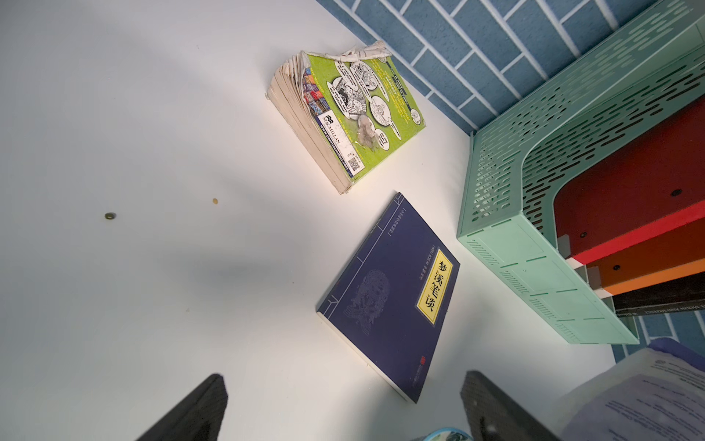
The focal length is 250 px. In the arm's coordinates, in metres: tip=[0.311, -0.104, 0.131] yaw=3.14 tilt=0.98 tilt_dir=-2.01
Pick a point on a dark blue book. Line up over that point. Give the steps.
Dark blue book: pixel (383, 307)
Spot straight below the gripper: (262, 360)
Error right in the picture ≈ 0.116 m
Error up in the picture ≈ 0.042 m
Picture right, in the arm's axes = (cos(yaw), sin(yaw)) = (cos(3.14), sin(3.14)) = (-1.000, 0.002)
Picture up, in the arm's axes = (-sin(yaw), cos(yaw)) = (-0.002, -1.000)
Move = error right × picture right + error up × picture up = 0.116 × (-1.000, 0.002) + 0.042 × (-0.002, -1.000) = (-0.116, -0.042) m
New position = tip + move = (0.311, -0.104) + (-0.116, -0.042) = (0.195, -0.146) m
Distance to move = √((-0.116)² + (-0.042)²) = 0.123 m
Lined up already (within 0.02 m)? 0.123 ≥ 0.02, so no
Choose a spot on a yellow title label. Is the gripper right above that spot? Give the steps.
Yellow title label: pixel (439, 273)
Spot straight below the gripper: (262, 360)
Error right in the picture ≈ 0.210 m
Error up in the picture ≈ 0.086 m
Picture right, in the arm's axes = (cos(yaw), sin(yaw)) = (cos(3.14), sin(3.14)) = (-1.000, 0.002)
Picture up, in the arm's axes = (-sin(yaw), cos(yaw)) = (-0.002, -1.000)
Move = error right × picture right + error up × picture up = 0.210 × (-1.000, 0.002) + 0.086 × (-0.002, -1.000) = (-0.210, -0.086) m
New position = tip + move = (0.311, -0.104) + (-0.210, -0.086) = (0.101, -0.190) m
Distance to move = √((-0.210)² + (-0.086)²) = 0.227 m
Lined up (within 0.02 m)? 0.227 ≥ 0.02, so no
